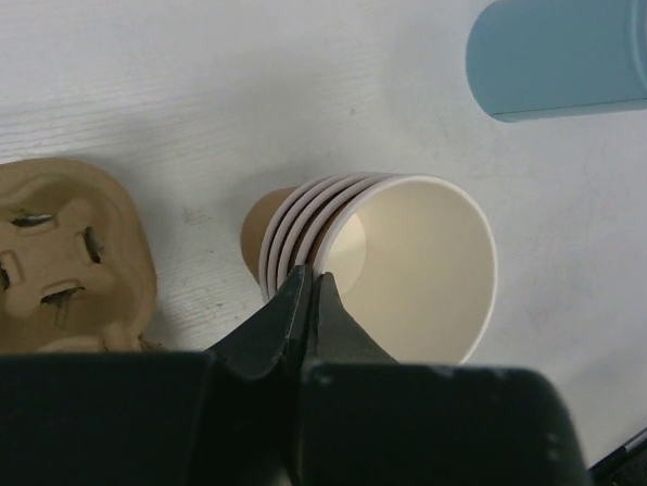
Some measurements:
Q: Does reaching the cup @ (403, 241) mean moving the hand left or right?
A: right
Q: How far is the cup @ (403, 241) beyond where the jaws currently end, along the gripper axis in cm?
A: 4.9
